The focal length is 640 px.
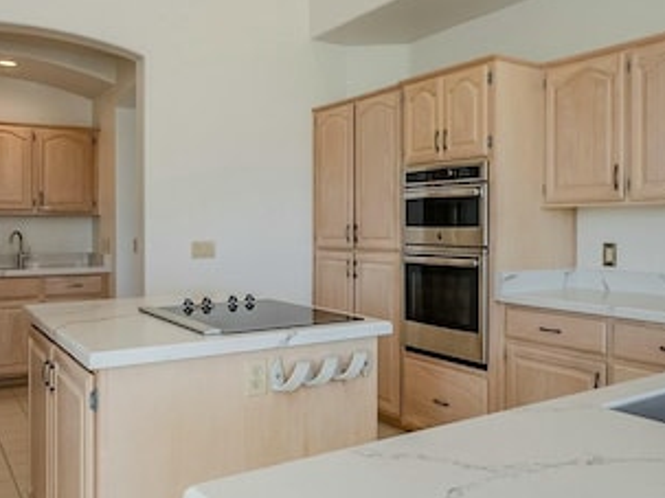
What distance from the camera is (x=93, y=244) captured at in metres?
6.16

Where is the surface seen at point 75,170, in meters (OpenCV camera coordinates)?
(-2.23, -0.69, 5.75)

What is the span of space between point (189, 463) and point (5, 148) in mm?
4476

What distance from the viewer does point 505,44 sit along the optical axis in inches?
154

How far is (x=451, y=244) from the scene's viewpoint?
11.2ft

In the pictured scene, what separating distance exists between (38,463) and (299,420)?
1096mm

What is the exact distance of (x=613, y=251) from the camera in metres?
3.34

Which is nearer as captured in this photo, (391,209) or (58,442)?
(58,442)

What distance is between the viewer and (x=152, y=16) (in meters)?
4.00

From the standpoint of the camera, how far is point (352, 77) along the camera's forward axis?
4.77 m

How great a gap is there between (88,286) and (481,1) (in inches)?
147

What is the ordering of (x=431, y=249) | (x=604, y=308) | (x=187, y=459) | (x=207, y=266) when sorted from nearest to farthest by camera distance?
(x=187, y=459) < (x=604, y=308) < (x=431, y=249) < (x=207, y=266)

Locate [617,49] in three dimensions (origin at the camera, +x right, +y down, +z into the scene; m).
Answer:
(1.35, -0.94, 2.97)

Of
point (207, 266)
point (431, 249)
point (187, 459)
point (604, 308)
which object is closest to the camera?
point (187, 459)

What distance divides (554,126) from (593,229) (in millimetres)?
619

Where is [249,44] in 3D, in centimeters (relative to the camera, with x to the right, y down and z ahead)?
(-55, -136, 433)

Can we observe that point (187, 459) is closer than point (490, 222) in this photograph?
Yes

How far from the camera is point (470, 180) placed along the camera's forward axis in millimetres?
3291

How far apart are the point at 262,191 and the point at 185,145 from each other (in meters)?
0.59

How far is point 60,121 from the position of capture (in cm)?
596

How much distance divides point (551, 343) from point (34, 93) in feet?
16.4

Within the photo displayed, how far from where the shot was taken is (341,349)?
213 centimetres
